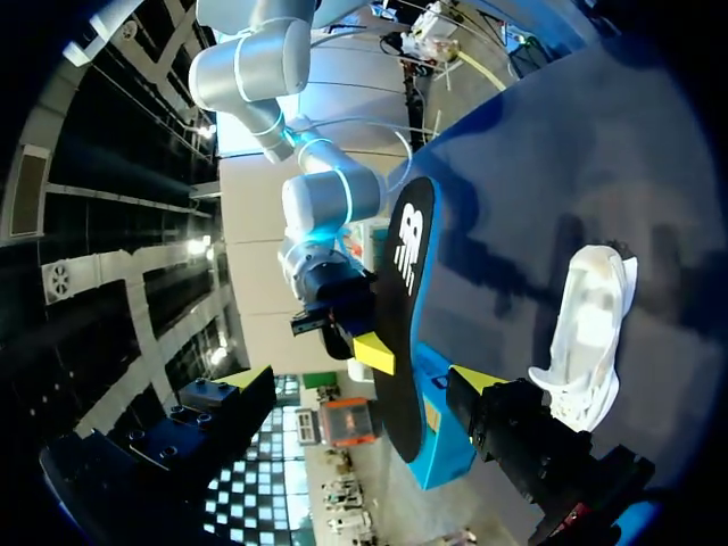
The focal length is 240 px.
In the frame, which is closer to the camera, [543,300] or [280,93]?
[280,93]

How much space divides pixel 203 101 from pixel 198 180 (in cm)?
777.9

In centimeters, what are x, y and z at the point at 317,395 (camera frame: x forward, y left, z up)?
(672.3, 135.7, -358.8)

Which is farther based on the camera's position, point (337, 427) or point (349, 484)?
point (349, 484)

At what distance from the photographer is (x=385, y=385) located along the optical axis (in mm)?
209

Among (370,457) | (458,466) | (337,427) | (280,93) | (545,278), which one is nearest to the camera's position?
(280,93)

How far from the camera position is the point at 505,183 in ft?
1.25

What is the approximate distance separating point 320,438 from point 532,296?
3.69 m

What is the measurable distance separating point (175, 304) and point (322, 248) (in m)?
7.47

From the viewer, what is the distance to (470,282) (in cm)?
52.8

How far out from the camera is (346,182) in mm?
365

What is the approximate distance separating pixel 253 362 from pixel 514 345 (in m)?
2.70

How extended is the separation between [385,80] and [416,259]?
2754 millimetres

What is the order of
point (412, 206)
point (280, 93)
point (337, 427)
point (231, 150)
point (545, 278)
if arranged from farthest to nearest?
point (337, 427) > point (231, 150) > point (545, 278) > point (280, 93) > point (412, 206)

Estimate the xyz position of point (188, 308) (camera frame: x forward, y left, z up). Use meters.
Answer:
(5.788, 5.185, -0.895)

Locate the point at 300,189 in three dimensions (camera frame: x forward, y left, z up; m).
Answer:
(0.341, 0.093, 0.136)

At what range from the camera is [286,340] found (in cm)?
246.8

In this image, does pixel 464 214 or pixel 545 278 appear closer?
pixel 545 278

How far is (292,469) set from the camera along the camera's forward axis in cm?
514.6

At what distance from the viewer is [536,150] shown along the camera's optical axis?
28.8 centimetres

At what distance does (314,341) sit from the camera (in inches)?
100.62

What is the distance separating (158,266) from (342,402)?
18.214 feet

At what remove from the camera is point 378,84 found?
1.91m
